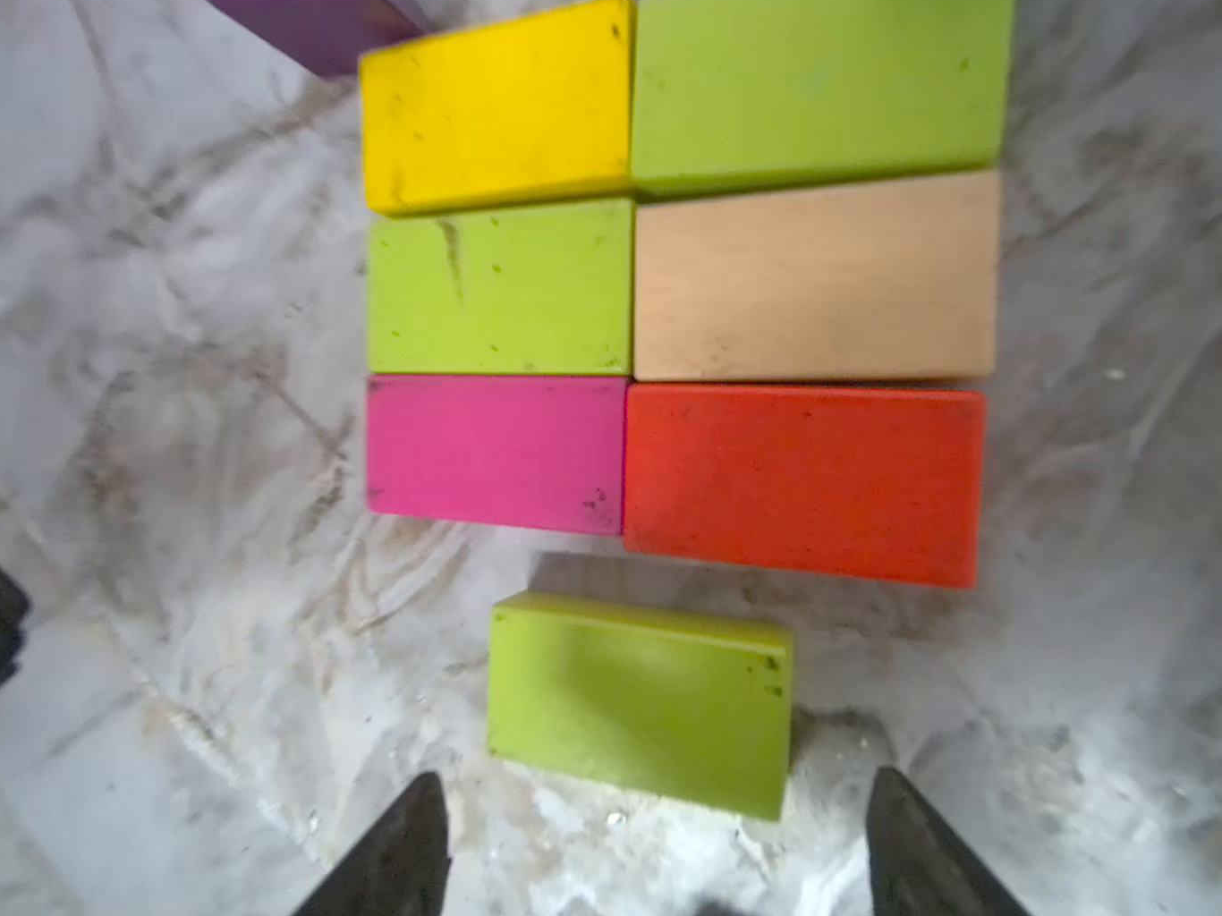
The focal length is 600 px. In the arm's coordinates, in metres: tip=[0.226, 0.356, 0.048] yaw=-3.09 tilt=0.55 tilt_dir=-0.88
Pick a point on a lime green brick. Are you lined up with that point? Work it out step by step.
Lime green brick: pixel (644, 699)
Spot straight below the gripper: (694, 756)
Gap right in the image ≈ -0.010 m
Gap up in the image ≈ 0.009 m
Image right, in the arm's axes = (cos(yaw), sin(yaw)) = (cos(-3.09), sin(-3.09)) = (-0.999, -0.052)
Image up, in the arm's axes = (-sin(yaw), cos(yaw)) = (0.052, -0.999)
Move = gap right × image right + gap up × image up = -0.010 × (-0.999, -0.052) + 0.009 × (0.052, -0.999) = (0.010, -0.008) m
Target = tip + move = (0.226, 0.356) + (0.010, -0.008) = (0.236, 0.348) m
Distance to move = √(0.010² + (-0.008)²) = 0.013 m
Lined up (within 0.02 m)? 0.013 < 0.02, so yes
